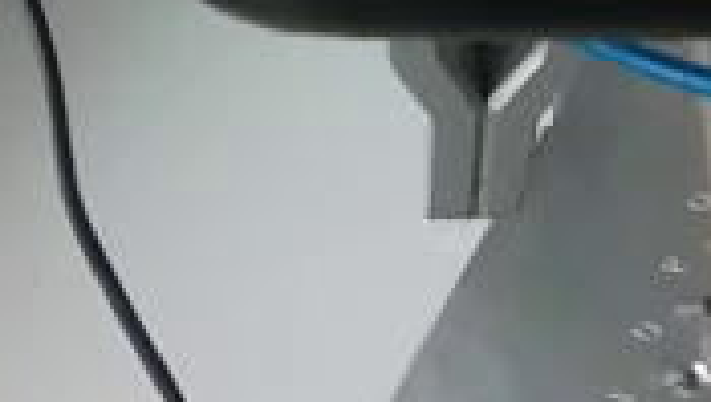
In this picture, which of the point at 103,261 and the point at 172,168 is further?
the point at 172,168

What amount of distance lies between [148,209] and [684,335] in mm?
1330

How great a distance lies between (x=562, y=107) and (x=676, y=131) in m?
0.033

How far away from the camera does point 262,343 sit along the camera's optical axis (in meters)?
1.335

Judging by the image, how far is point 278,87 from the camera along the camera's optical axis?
166.3cm

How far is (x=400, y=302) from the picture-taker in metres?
1.322

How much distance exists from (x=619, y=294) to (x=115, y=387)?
3.553 ft

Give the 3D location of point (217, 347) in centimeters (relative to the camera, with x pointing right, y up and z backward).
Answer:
(-14.9, -15.7, -134.6)

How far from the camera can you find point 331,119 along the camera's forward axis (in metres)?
1.578

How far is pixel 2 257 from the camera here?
1509 millimetres

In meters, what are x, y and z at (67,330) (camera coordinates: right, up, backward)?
(-0.319, -0.143, -1.386)

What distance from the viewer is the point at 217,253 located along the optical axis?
1454mm

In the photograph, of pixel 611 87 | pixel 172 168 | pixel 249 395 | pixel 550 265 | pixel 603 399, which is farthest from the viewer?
pixel 172 168

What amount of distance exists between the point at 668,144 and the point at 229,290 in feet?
3.686

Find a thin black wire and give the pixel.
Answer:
(62,136)

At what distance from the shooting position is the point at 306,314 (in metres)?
1.346

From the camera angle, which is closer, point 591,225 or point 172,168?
point 591,225

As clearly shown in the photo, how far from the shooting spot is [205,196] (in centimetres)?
154.1
